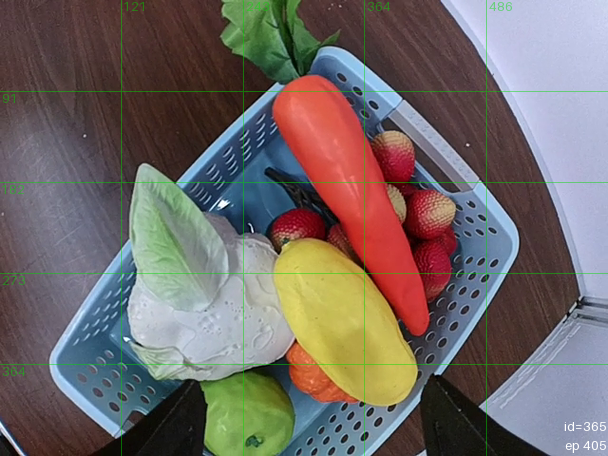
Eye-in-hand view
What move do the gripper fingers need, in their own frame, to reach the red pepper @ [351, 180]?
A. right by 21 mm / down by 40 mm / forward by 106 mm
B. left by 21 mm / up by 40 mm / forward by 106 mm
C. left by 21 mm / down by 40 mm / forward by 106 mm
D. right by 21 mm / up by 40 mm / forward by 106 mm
D.
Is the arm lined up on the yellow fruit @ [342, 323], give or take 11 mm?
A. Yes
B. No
B.
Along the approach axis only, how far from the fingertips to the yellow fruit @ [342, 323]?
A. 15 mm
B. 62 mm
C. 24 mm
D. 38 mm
B.
